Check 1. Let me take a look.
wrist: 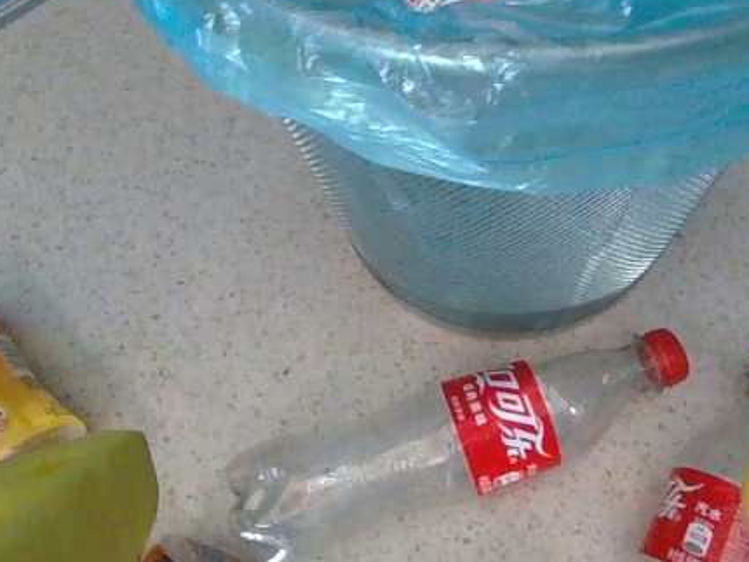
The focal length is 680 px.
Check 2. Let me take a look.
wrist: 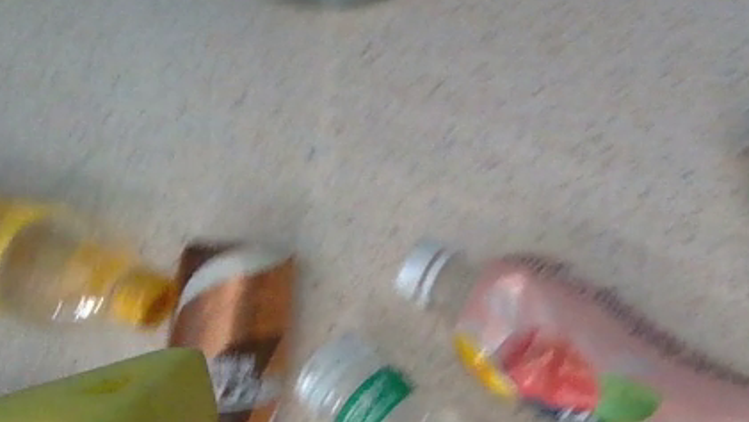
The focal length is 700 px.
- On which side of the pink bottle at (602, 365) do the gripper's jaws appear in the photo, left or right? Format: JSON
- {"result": "left"}
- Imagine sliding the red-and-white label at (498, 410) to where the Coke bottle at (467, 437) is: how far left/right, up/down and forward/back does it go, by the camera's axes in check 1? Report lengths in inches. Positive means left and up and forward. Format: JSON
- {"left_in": 0.6, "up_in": -0.5, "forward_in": -0.1}
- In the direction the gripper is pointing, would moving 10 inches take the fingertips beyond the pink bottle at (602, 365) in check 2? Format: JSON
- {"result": true}
